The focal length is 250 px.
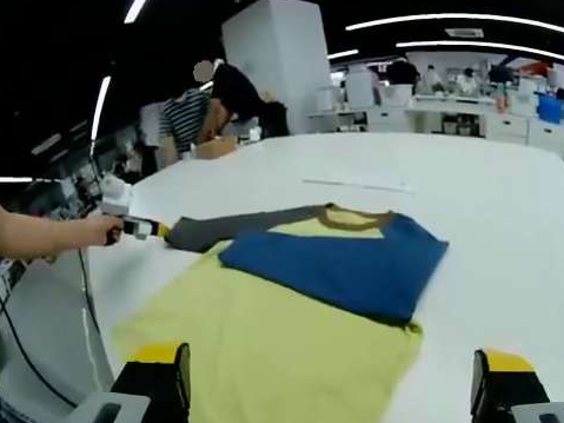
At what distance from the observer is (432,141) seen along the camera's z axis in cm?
75.8

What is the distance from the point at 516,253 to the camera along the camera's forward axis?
8.23 inches

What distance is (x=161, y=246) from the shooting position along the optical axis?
0.515 metres

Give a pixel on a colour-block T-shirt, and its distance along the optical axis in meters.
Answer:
[291, 308], 0.262 meters

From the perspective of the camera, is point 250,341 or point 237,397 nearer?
point 237,397

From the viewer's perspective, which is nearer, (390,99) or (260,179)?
(260,179)

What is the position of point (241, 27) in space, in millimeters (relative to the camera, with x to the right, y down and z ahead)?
(-683, -2546, 2764)

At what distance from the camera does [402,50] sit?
430.5 cm

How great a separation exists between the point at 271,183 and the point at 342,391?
0.587 m

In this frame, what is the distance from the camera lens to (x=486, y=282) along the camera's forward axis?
19.6cm

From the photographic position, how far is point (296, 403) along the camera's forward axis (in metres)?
0.161

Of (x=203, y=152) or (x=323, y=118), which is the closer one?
(x=203, y=152)

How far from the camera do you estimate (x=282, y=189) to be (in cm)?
63.2

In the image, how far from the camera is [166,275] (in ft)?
1.329

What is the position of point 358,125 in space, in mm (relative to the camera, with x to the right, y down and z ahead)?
(889, -1060, 2805)

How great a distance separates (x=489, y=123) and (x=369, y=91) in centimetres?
122.2

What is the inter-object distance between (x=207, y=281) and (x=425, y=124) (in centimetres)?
299.3

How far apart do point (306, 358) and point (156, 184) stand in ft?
4.349
